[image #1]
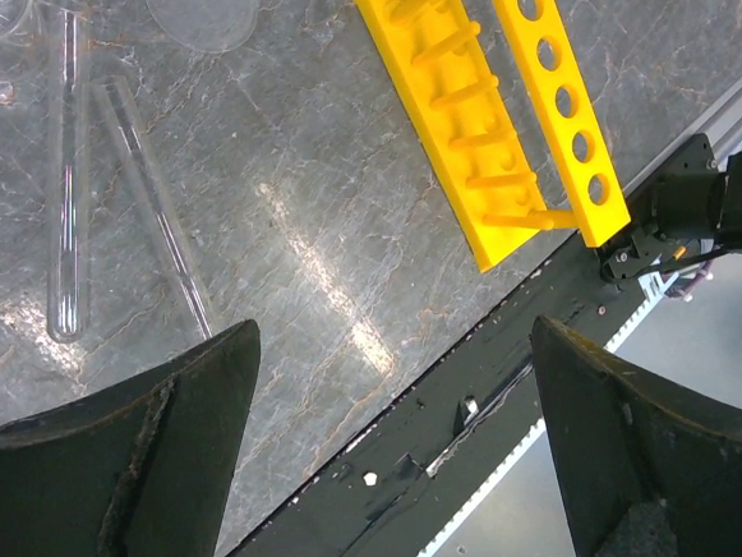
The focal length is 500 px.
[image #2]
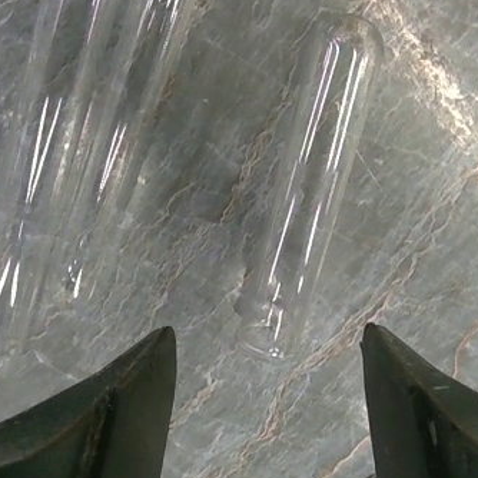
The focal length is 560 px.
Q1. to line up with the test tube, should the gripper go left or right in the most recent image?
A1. right

